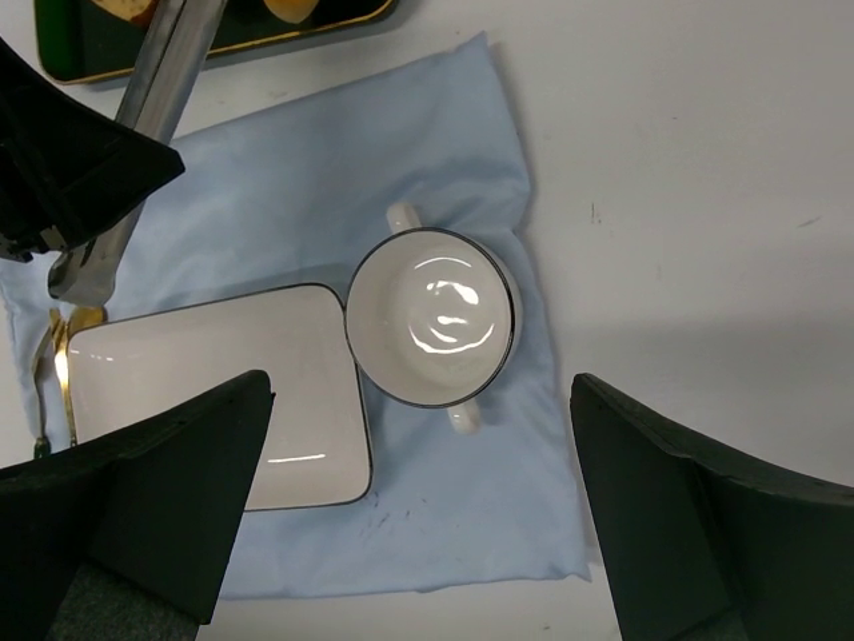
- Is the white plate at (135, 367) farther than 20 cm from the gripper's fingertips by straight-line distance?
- Yes.
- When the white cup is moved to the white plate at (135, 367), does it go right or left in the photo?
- Left.
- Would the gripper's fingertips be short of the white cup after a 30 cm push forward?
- No.
